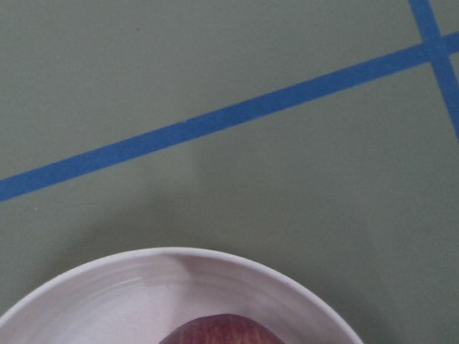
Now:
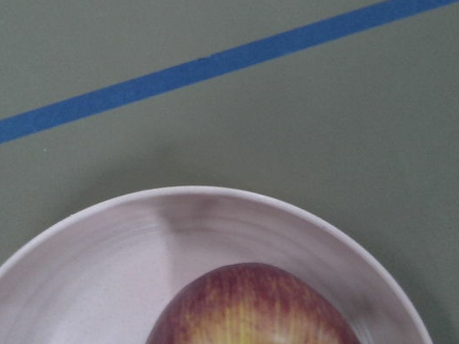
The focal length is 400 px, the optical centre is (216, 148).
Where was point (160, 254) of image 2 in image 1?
[142, 305]
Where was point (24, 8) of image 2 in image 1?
[17, 79]
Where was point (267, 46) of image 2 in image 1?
[238, 111]
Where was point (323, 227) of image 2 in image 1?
[289, 282]
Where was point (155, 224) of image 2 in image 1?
[137, 279]
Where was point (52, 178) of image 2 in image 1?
[43, 234]
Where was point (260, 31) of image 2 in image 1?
[233, 97]
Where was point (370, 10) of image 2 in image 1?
[332, 77]
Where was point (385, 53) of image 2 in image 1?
[346, 115]
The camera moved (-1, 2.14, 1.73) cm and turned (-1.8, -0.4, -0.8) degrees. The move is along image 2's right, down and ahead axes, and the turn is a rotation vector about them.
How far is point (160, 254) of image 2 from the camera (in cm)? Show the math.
Same point in image 1: (142, 305)
Lens distortion: small
Without the rotation = (142, 305) rotated by (1.8, 0.4, 0.8) degrees = (144, 289)
Shift in y = 289 - 254 = 35 px
Pixels from centre = 289 - 148 = 141 px
Depth = (focal length · move down - pixels from centre · move ahead) / shift = (400 · 2.14 - 141 · 1.73) / 35 = (856 - 243.93) / 35 = 612.07 / 35 = 17.5 cm
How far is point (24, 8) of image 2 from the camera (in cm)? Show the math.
Same point in image 1: (17, 79)
Lens distortion: small
Without the rotation = (17, 79) rotated by (1.8, 0.4, 0.8) degrees = (20, 63)
Shift in y = 63 - 8 = 55 px
Pixels from centre = 63 - 148 = -85 px
Depth = (focal length · move down - pixels from centre · move ahead) / shift = (400 · 2.14 - (-85) · 1.73) / 55 = (856 - (-147.05)) / 55 = 1003.05 / 55 = 18.2 cm
